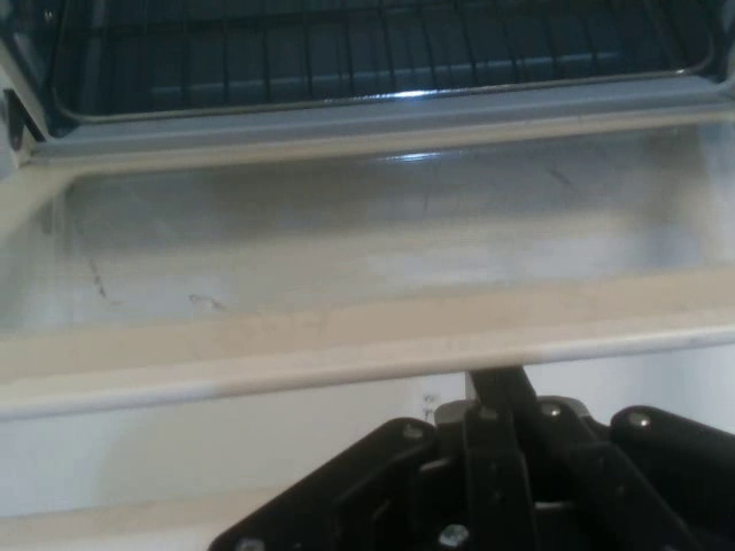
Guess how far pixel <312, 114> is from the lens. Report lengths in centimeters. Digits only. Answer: 39.7
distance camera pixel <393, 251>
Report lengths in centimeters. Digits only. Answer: 39.8
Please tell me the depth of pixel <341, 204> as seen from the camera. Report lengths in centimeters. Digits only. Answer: 40.6
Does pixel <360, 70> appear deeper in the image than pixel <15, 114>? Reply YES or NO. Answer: YES.
